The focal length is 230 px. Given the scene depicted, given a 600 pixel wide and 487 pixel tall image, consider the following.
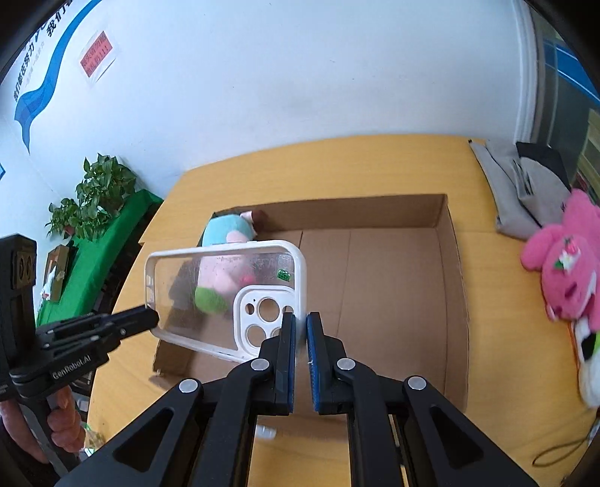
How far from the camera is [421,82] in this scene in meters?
0.432

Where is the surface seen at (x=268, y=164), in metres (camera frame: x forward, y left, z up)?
(0.685, 0.091, 0.297)

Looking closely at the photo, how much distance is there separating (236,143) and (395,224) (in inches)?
25.56

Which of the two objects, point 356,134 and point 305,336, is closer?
point 305,336

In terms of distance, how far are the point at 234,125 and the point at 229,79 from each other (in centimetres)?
17.7

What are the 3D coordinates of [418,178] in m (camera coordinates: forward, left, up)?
(0.468, -0.287, 0.189)

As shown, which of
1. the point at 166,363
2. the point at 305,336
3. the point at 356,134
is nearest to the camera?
the point at 305,336

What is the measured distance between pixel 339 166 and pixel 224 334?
1.788ft

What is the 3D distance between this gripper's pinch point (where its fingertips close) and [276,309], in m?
0.015

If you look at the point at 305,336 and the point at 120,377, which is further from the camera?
the point at 120,377

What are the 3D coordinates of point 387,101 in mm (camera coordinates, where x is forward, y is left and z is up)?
(519, -264, 456)

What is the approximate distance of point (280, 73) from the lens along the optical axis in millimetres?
509

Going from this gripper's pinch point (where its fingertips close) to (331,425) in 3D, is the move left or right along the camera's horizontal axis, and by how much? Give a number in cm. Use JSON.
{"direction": "right", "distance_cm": 4.5}

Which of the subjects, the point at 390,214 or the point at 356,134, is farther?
the point at 356,134

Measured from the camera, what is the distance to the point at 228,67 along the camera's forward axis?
49.8 centimetres

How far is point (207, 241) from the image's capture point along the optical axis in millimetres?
395

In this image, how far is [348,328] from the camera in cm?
33.2

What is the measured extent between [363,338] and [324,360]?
0.263 meters

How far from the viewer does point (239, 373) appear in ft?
0.230

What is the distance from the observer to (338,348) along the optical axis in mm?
91

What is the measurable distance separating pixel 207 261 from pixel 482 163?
2.094ft

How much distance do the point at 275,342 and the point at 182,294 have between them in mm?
97

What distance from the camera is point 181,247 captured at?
0.583 meters

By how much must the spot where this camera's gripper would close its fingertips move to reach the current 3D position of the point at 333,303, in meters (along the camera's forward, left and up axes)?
(0.232, -0.057, -0.037)

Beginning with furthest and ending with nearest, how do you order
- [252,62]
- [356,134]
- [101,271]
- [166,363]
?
[101,271] > [356,134] > [252,62] > [166,363]

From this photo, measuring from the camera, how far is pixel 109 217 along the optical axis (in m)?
0.960

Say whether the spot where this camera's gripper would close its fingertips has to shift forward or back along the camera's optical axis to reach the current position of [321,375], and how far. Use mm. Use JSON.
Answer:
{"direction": "back", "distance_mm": 56}
